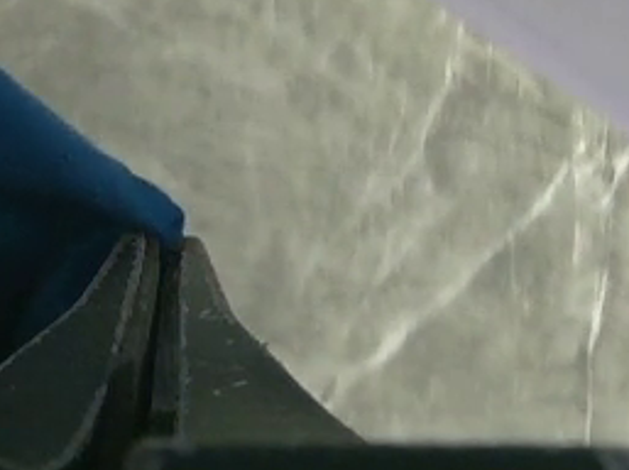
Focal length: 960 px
The spot at (517, 405) lies at roughly 0.358 m from the camera.
In the real scene, the spot at (383, 72) and the spot at (610, 138) are separated by 0.122 m, point to point.
The distance of the spot at (534, 385) from the spot at (561, 395) is about 0.016 m.
Of the two, the spot at (610, 138) and the spot at (466, 250), the one nearest the camera is the spot at (466, 250).
Measured from the camera, the spot at (534, 385) is 0.364 m away.
